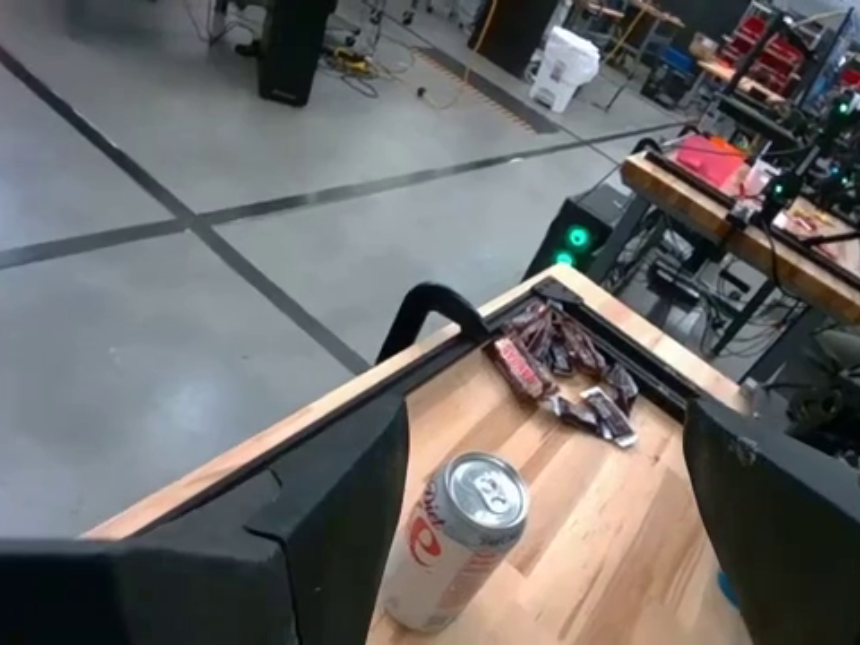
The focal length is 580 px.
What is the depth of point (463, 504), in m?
0.331
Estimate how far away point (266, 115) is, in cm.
293.4
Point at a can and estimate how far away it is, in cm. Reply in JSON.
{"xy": [457, 536], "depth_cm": 32.8}
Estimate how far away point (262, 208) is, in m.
2.290
